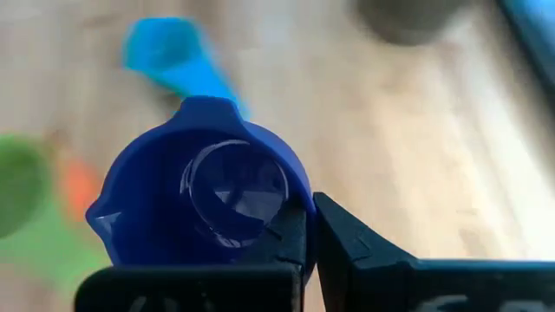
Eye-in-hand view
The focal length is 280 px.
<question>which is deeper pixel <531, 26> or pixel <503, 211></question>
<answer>pixel <531, 26></answer>
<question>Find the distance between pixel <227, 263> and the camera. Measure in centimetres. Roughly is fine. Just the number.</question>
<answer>13</answer>
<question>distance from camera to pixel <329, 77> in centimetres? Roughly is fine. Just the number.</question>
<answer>31</answer>
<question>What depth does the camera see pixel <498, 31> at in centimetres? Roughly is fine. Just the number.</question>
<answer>35</answer>
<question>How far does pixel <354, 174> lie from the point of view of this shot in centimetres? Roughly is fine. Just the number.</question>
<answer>27</answer>
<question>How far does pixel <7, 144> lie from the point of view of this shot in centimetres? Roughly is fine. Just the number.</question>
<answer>20</answer>
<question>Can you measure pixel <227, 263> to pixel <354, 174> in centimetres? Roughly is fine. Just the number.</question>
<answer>17</answer>
